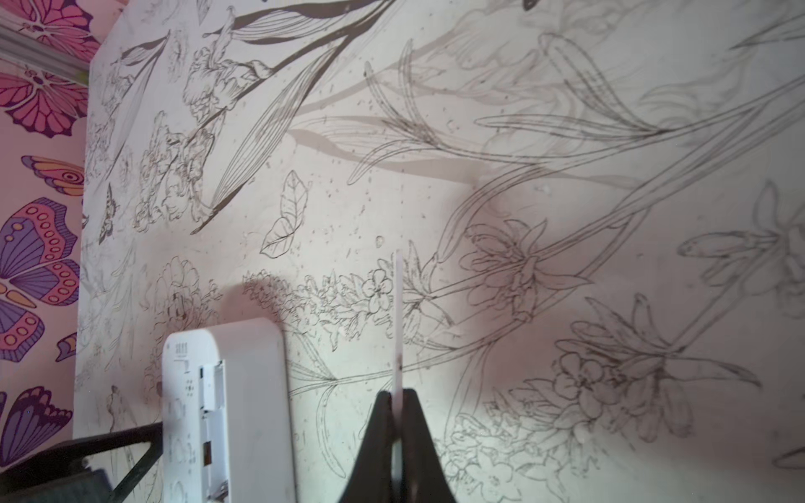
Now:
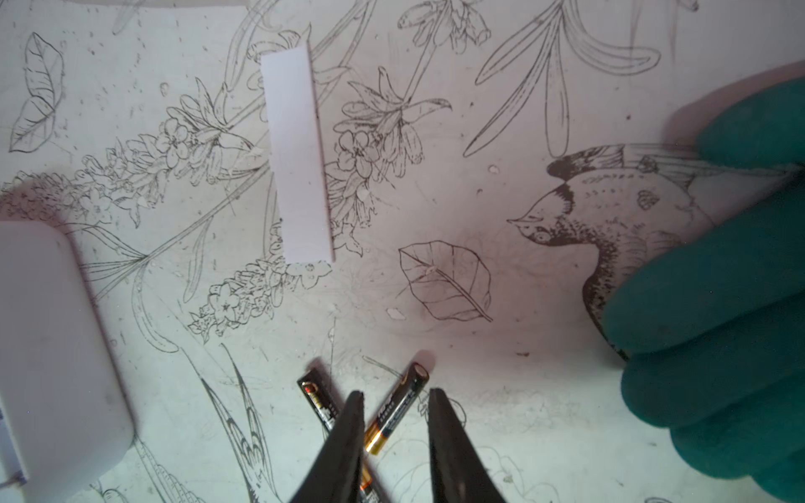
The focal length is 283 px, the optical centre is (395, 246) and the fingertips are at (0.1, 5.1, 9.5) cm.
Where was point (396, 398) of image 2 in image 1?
out of view
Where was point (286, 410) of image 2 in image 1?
out of view
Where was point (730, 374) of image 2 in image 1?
out of view
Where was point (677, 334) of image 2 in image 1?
out of view
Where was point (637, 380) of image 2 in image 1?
out of view
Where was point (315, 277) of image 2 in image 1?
[499, 495]
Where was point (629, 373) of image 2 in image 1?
out of view
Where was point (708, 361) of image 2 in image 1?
out of view
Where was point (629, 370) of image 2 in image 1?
out of view
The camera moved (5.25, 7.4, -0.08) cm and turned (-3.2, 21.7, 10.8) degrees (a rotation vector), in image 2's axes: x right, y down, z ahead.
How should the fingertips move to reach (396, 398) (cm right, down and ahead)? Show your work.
In image 1: out of view, so can't triangulate
Estimated depth: about 13.3 cm
Right of the camera: about 0.1 cm
Down from the camera: about 6.7 cm
From the fingertips = (right, down, depth) - fingertips = (0.1, 6.7, 13.3) - (0.1, 5.1, 9.5) = (0.0, 1.6, 3.8) cm
Between the fingers? no
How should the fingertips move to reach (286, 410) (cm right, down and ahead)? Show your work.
In image 1: out of view, so can't triangulate
Estimated depth: about 14.8 cm
Right of the camera: about -5.7 cm
Down from the camera: about 8.0 cm
From the fingertips = (right, down, depth) - fingertips = (-5.7, 8.0, 14.8) - (0.1, 5.1, 9.5) = (-5.8, 2.9, 5.3) cm
Between the fingers? no
